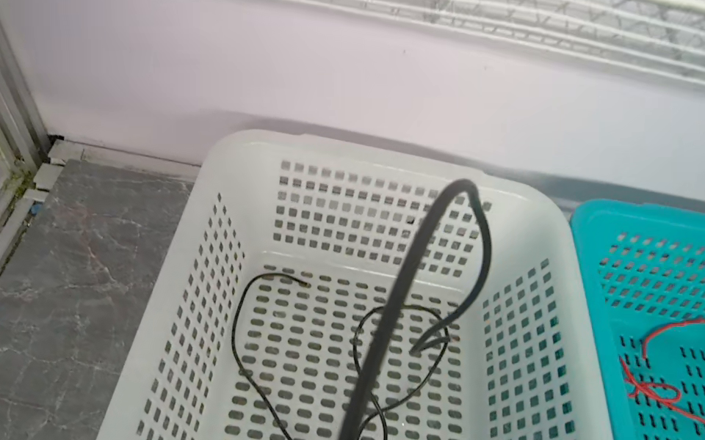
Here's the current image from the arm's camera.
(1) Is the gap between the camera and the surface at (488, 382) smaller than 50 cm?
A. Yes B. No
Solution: A. Yes
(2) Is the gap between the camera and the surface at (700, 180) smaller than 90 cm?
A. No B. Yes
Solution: B. Yes
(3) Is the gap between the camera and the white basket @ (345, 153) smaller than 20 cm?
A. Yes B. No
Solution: B. No
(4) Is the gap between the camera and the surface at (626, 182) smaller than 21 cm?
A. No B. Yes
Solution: A. No
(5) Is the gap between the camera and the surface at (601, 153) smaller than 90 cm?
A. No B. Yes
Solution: B. Yes
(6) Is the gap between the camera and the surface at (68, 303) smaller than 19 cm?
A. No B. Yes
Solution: A. No
